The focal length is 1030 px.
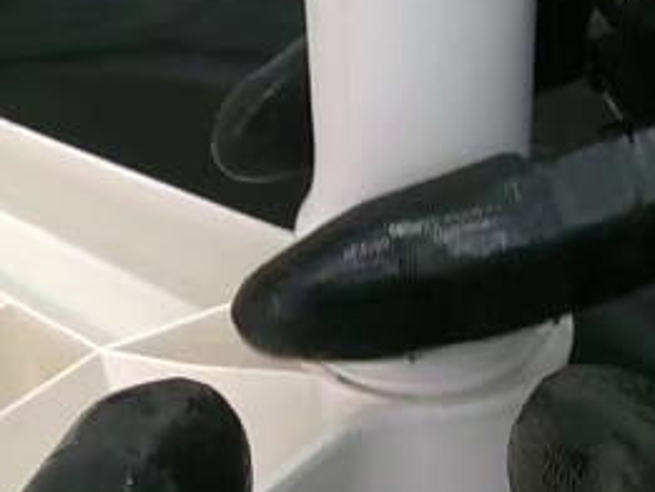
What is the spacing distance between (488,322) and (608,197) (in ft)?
0.076

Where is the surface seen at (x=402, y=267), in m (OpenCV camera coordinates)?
(0.010, 0.003, 0.138)

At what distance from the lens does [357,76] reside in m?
0.155

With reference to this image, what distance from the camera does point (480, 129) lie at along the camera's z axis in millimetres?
157

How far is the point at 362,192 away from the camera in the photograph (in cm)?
16.4

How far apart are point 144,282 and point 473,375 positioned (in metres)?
0.117

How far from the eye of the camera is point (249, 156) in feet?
0.695

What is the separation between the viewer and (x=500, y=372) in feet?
0.570

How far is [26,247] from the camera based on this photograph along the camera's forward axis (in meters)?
0.283

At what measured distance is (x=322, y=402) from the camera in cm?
18.1

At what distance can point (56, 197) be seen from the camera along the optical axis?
0.276 meters

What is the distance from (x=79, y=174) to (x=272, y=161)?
0.074 m

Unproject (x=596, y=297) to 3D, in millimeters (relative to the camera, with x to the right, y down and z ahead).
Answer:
(37, 7, 142)

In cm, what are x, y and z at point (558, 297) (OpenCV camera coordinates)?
(3.1, 0.7, 14.0)

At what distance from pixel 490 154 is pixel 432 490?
0.205ft

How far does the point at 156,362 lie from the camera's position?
0.618 feet
